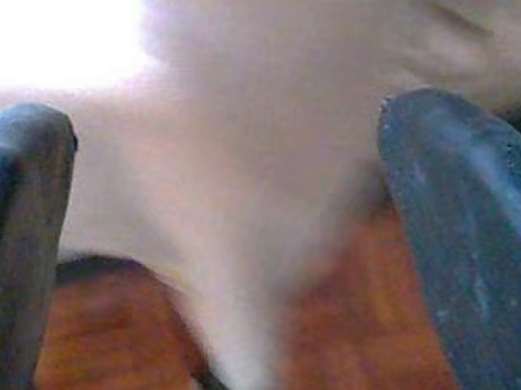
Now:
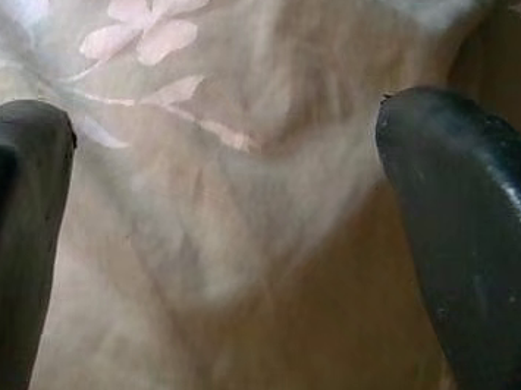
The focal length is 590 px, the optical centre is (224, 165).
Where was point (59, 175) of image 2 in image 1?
on the gripper
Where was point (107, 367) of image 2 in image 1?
out of view
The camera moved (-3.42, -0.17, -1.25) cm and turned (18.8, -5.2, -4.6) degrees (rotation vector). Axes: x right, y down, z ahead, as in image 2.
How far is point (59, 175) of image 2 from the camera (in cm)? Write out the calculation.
Match in image 1: it moves with the camera, so can't triangulate
Estimated depth ≈ 9.4 cm
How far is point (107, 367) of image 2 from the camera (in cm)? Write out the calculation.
Match in image 1: out of view, so can't triangulate
Estimated depth ≈ 14.8 cm
